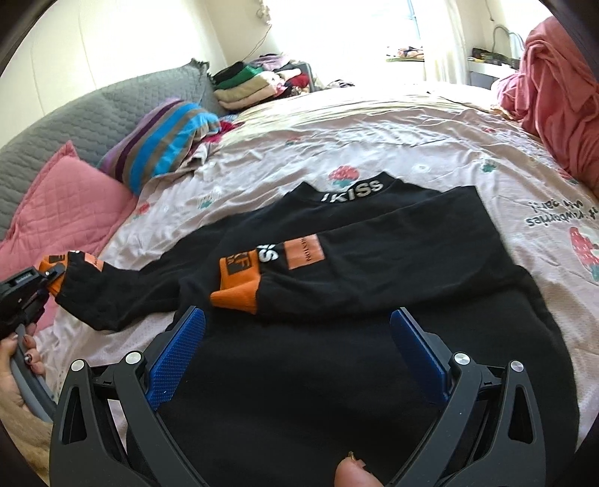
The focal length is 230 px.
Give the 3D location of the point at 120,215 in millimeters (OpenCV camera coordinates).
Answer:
(-586, -98, 587)

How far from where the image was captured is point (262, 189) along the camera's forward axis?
1.330 ft

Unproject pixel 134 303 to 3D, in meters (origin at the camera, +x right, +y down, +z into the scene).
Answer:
(-0.234, 0.082, 0.261)

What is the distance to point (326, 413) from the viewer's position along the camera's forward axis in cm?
12.9

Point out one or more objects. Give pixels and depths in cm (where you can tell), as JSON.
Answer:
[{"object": "bedsheet", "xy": [553, 219]}, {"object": "sweater", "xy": [374, 258], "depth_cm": 23.7}]

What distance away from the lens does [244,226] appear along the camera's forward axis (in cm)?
33.1

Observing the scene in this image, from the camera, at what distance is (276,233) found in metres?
0.31

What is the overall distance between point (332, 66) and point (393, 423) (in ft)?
9.49

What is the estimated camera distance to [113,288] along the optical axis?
1.042 feet

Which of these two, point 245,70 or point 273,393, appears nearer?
point 273,393

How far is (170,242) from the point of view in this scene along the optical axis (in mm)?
381

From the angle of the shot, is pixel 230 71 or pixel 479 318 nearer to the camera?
pixel 479 318

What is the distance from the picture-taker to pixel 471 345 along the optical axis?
0.13 meters

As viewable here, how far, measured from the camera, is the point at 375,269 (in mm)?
227

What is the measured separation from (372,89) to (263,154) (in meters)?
1.08

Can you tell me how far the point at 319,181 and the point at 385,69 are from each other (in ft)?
8.59

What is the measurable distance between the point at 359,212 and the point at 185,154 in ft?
2.27

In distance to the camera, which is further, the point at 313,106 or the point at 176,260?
the point at 313,106
